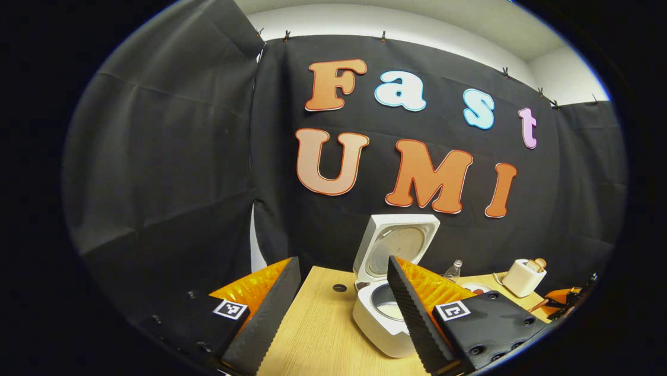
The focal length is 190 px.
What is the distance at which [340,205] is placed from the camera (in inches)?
32.41

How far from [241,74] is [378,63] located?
64.7 cm

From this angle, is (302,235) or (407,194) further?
(302,235)

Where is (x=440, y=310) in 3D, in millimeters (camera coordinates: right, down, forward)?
(49, 66, 60)

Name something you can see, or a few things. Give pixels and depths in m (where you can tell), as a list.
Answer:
- desk (318,347)
- open cooker (385,322): 0.308 m

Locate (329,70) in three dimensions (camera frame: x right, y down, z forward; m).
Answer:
(-0.024, -0.614, 0.723)

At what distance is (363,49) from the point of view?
0.677 m

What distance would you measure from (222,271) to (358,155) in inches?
31.93

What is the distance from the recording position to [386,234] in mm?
416

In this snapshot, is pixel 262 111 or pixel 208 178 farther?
pixel 262 111

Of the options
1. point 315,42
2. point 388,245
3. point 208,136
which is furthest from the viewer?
point 315,42

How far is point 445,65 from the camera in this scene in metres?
0.606

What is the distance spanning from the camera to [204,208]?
21.18 inches

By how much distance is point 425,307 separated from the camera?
0.234ft

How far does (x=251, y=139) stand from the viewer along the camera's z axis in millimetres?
838

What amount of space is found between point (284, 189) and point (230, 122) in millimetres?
451

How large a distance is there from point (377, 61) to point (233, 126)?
0.727 metres

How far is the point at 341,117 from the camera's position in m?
0.747
